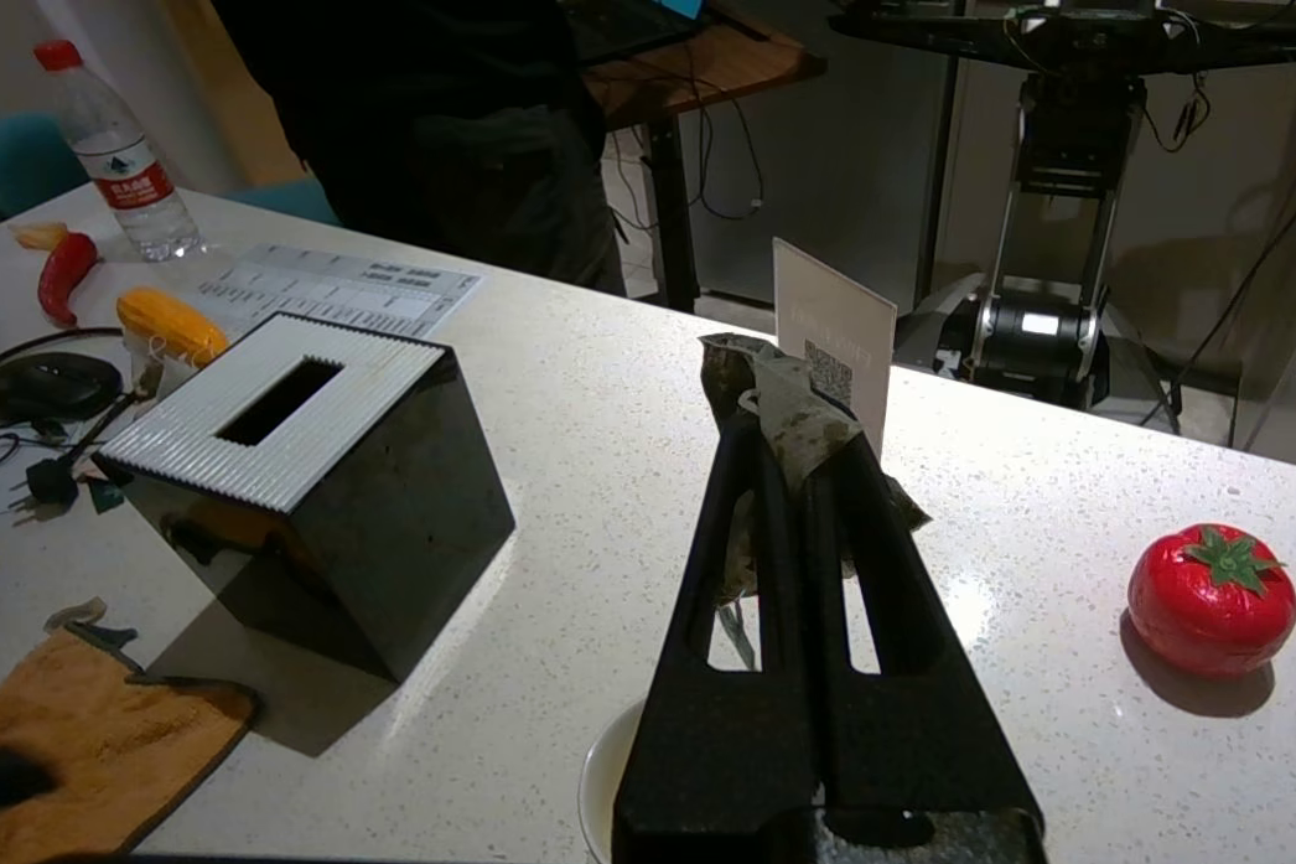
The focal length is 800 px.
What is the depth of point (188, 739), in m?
0.444
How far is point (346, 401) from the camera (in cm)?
42.3
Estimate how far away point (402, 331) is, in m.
0.720
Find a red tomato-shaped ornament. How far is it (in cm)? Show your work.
Position in the image: (1213, 605)
Endpoints: (1171, 662), (1253, 538)
Span in the image = sqrt((1253 - 1171)^2 + (662 - 538)^2) = 149 px
Real span ≈ 7.8 cm
Distance from the camera = focal length * real span / span in the image = 800 * 7.8 / 149 = 41.9 cm
